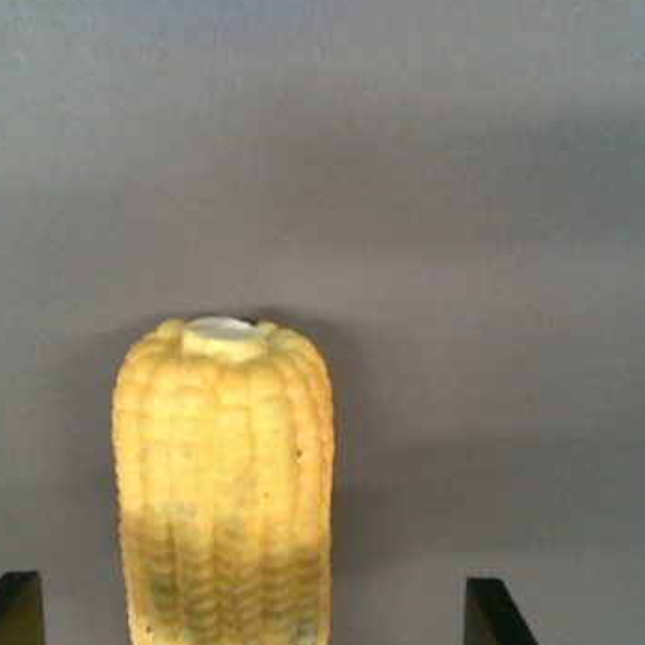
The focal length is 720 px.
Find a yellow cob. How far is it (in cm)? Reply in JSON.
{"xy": [222, 402], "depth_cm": 14.1}
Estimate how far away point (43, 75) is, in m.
0.163
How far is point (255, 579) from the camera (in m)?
0.152
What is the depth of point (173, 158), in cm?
16.9
